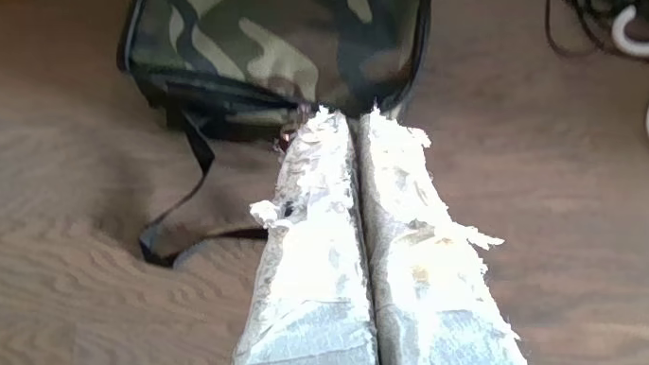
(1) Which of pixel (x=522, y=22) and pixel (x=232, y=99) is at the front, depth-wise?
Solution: pixel (x=232, y=99)
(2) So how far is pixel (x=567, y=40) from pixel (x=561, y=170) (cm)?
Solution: approximately 18.7 cm
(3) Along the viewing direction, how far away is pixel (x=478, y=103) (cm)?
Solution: approximately 78.7 cm
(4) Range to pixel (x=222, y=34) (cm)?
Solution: approximately 62.7 cm
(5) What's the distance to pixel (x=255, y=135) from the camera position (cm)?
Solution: approximately 69.8 cm
